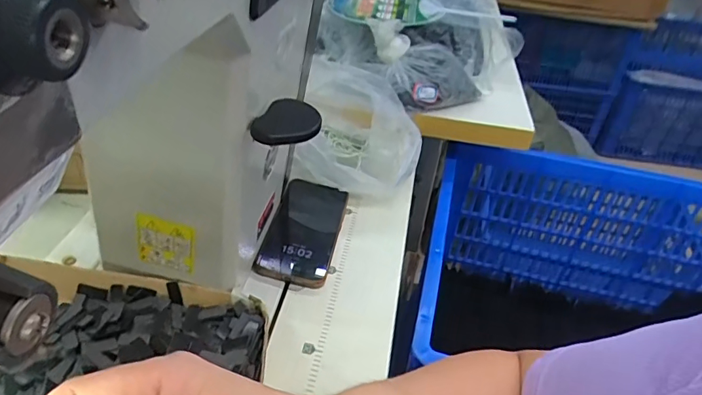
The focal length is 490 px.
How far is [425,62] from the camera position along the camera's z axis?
728mm

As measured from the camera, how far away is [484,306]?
0.947 meters

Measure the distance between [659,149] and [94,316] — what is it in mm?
2306

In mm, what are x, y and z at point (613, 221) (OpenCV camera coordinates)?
(458, 42, 849)

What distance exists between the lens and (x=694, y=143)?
207.7 centimetres

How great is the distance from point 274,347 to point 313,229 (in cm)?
21.8

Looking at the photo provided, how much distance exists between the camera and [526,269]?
96.8cm

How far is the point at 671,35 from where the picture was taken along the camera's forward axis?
2047 mm

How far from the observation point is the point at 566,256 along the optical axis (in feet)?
3.030

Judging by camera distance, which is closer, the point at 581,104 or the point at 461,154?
the point at 461,154

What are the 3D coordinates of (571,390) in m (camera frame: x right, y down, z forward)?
(0.128, 0.112, 0.283)

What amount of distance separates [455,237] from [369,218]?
1.345 feet

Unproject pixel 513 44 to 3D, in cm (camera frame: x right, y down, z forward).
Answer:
(26.9, -25.4, 80.5)

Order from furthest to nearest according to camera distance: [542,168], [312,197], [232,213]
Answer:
[542,168], [312,197], [232,213]

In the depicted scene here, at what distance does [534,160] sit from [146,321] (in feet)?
2.109

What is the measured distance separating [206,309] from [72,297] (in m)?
0.115

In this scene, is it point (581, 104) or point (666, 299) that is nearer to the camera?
point (666, 299)

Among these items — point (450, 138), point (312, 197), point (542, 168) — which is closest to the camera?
point (312, 197)

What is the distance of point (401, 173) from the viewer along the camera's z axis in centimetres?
60.3

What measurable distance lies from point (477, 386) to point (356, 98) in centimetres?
41.9

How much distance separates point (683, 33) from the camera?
2054 mm

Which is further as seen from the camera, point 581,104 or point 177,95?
point 581,104

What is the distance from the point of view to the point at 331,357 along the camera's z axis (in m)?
0.442
